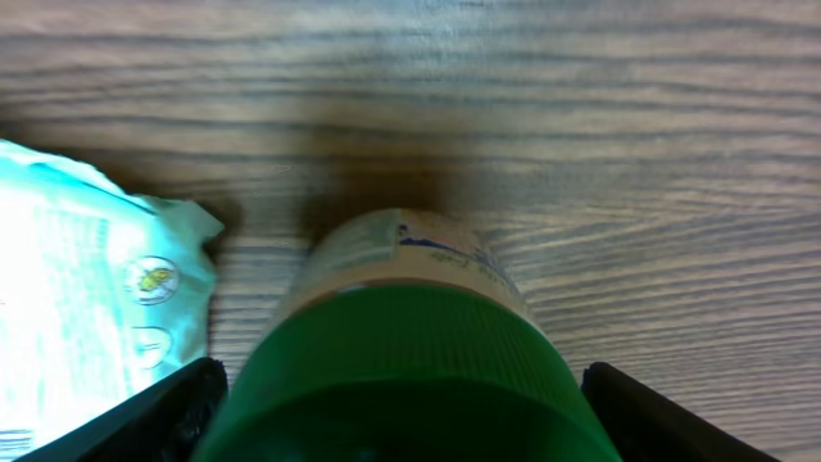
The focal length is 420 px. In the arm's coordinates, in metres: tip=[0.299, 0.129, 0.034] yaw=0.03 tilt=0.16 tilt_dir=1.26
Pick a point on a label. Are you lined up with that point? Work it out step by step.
Label: pixel (400, 244)
Spot straight below the gripper: (400, 299)
Error right in the image ≈ -0.001 m
Error up in the image ≈ 0.031 m
Image right, in the arm's axes = (cos(yaw), sin(yaw)) = (cos(0.03), sin(0.03)) = (1.000, 0.030)
Image up, in the arm's axes = (-sin(yaw), cos(yaw)) = (-0.030, 1.000)
Move = error right × image right + error up × image up = -0.001 × (1.000, 0.030) + 0.031 × (-0.030, 1.000) = (-0.002, 0.031) m
Goal = tip + move = (0.299, 0.129) + (-0.002, 0.031) = (0.297, 0.160) m
Length of the move = √((-0.002)² + 0.031²) = 0.031 m
Lined up (within 0.02 m)? 0.031 ≥ 0.02, so no
